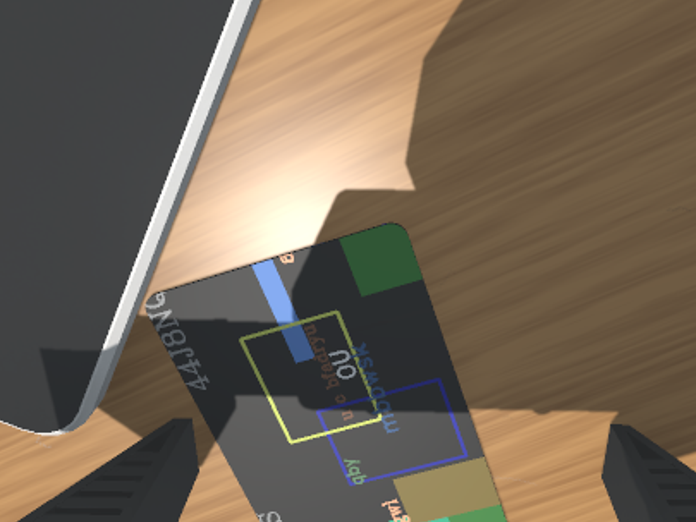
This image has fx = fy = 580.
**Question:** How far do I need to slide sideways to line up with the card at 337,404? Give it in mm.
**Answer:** left: 13 mm

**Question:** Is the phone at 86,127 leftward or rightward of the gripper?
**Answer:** left

